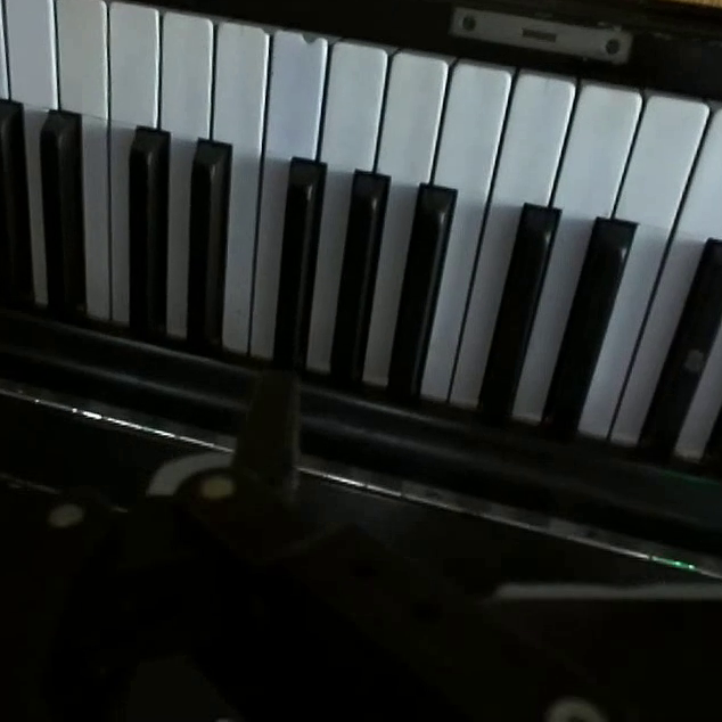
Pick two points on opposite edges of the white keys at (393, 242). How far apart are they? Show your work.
Real span ≈ 14.3 cm
Opposite edges: (373, 383), (421, 53)
Apparent span = √((421 - 373)² + (383 - 53)²) = 333 px
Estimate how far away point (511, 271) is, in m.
0.336
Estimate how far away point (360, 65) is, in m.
0.320
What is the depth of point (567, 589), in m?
0.306
